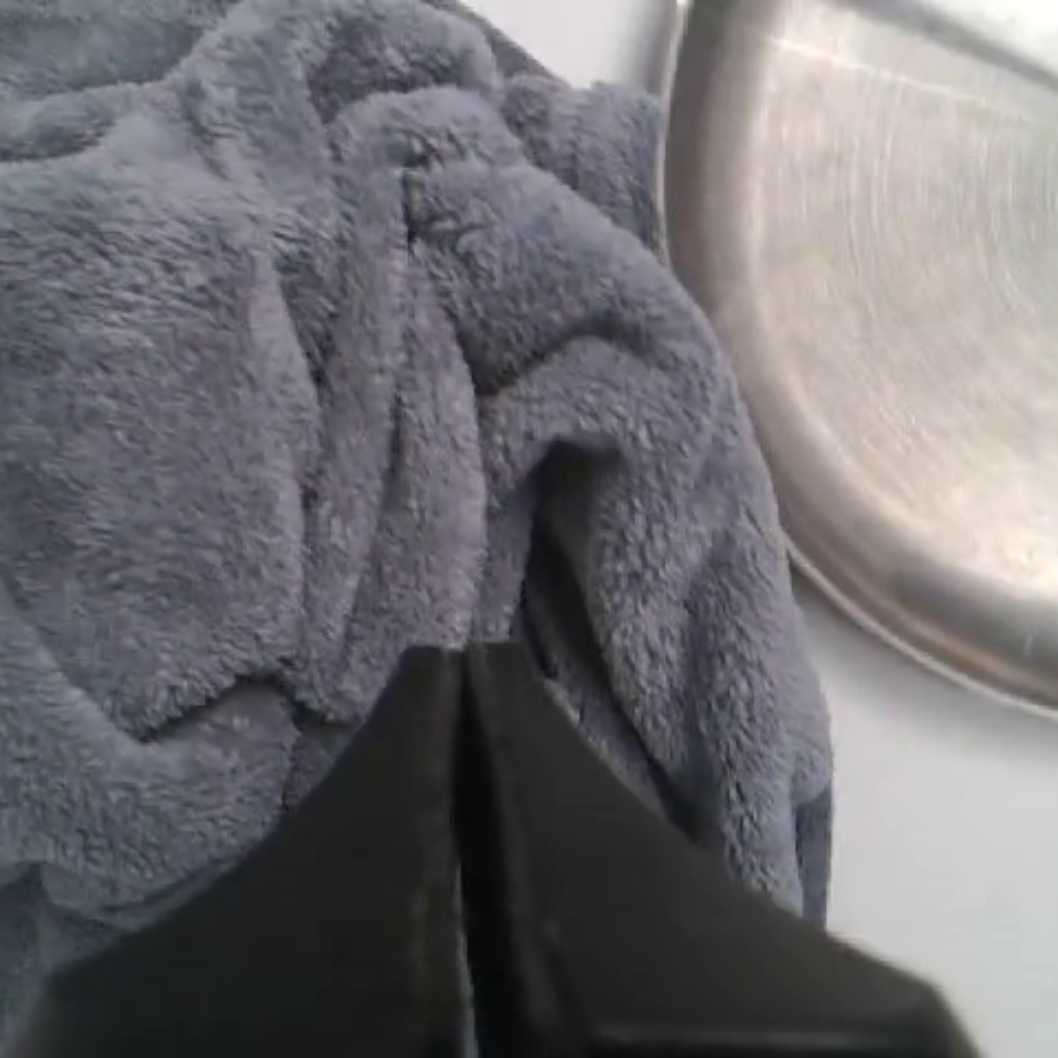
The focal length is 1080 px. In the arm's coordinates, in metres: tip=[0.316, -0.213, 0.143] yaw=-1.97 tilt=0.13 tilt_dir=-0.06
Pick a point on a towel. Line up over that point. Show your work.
Towel: at (219, 353)
Spot straight below the gripper: (480, 527)
Gap right in the picture ≈ -0.047 m
Gap up in the picture ≈ 0.035 m
Picture right, in the arm's axes = (cos(yaw), sin(yaw)) = (cos(-1.97), sin(-1.97)) = (-0.389, -0.921)
Picture up, in the arm's axes = (-sin(yaw), cos(yaw)) = (0.921, -0.389)
Move = gap right * picture right + gap up * picture up = -0.047 * (-0.389, -0.921) + 0.035 * (0.921, -0.389) = (0.051, 0.030) m
Target = tip + move = (0.316, -0.213) + (0.051, 0.030) = (0.367, -0.183) m
Distance to move = sqrt(0.051^2 + 0.030^2) = 0.059 m
Lined up already (within 0.02 m)? 0.059 >= 0.02, so no
